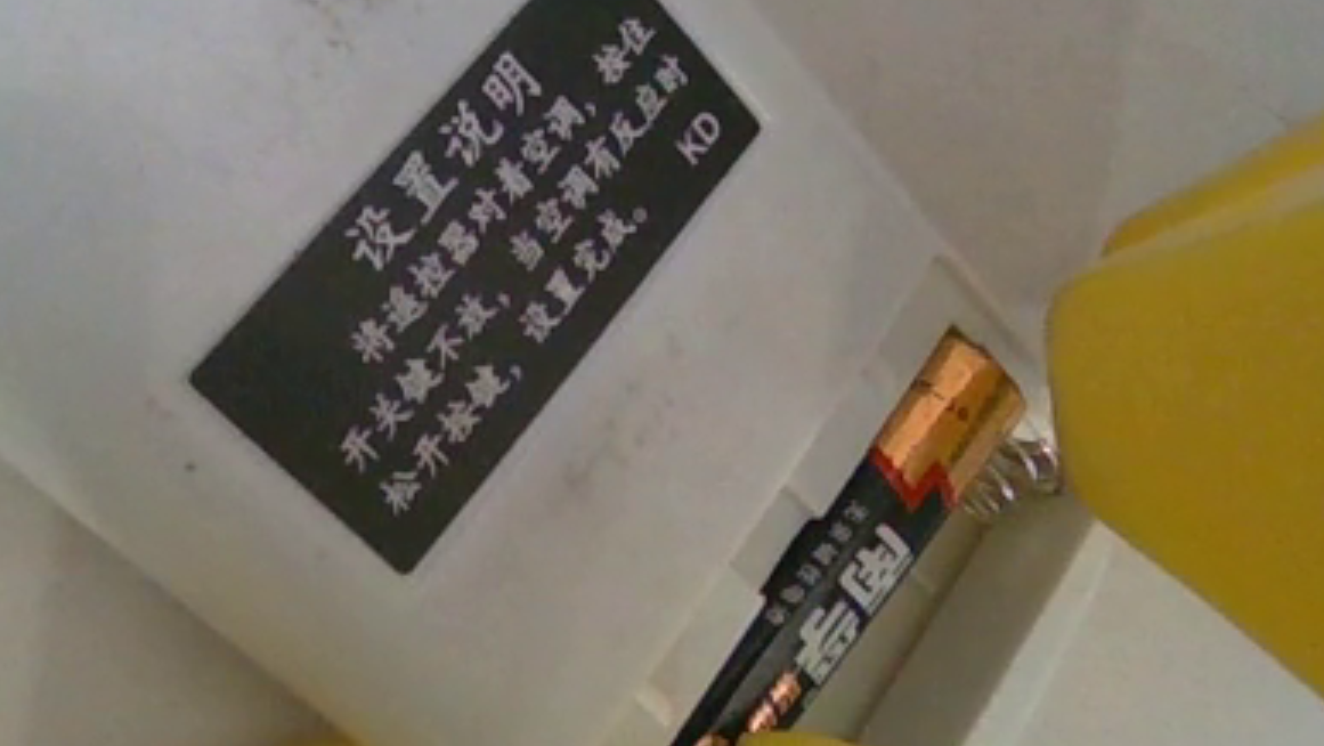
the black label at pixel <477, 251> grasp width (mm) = 17
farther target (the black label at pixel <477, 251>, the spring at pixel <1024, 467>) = spring
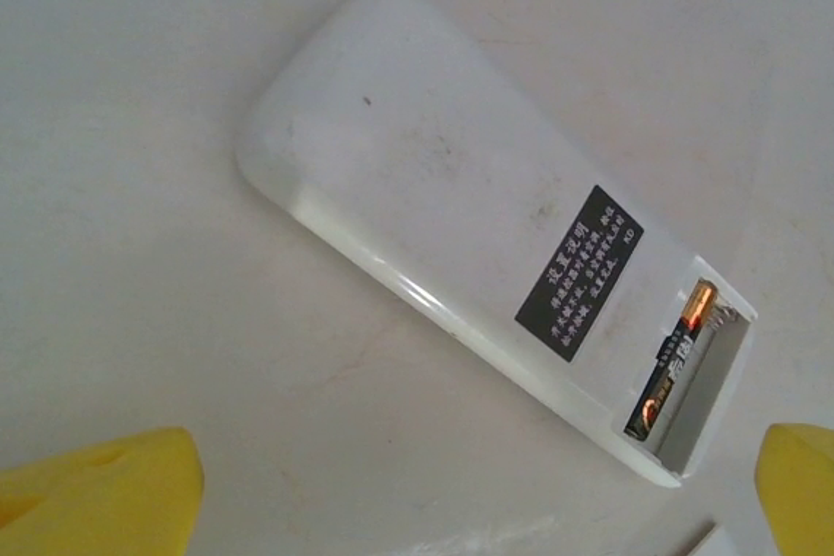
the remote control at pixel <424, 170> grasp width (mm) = 49
